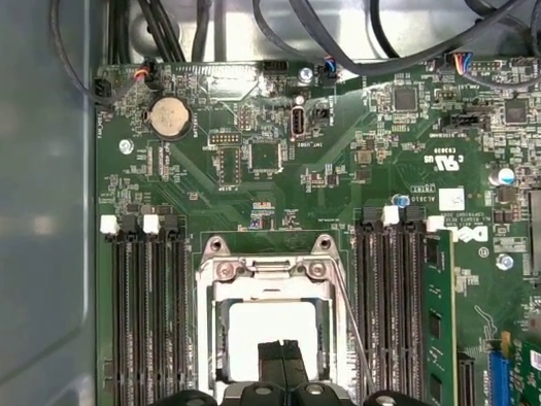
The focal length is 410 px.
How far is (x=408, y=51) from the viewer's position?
0.749 ft

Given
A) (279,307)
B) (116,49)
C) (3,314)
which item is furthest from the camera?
(116,49)

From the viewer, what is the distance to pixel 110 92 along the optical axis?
0.677 ft

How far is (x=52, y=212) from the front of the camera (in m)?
0.17

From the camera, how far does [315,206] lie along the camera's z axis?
0.21m

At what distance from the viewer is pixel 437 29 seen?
0.752ft

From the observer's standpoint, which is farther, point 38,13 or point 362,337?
point 362,337

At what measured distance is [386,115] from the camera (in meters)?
0.21

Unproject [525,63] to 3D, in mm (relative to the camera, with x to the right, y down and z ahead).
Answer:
(134, -74, 216)

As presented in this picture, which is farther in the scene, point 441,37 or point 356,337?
point 441,37

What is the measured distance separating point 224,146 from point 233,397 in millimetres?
132

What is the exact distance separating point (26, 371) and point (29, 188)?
0.07 metres

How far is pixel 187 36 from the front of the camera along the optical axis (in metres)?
0.23

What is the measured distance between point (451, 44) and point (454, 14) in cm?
3.9

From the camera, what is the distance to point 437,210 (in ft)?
0.70

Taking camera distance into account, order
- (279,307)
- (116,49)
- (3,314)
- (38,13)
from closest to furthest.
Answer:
(3,314) → (38,13) → (279,307) → (116,49)

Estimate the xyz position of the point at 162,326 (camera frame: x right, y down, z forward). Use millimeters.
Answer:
(-55, 62, 206)

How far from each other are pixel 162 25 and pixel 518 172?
20.6 centimetres

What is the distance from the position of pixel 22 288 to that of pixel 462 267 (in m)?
0.20

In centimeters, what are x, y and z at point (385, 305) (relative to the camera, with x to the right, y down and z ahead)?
(5.8, 5.1, 20.8)

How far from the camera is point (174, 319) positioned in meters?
0.21

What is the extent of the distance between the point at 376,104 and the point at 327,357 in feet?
0.43

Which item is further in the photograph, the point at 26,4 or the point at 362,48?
the point at 362,48
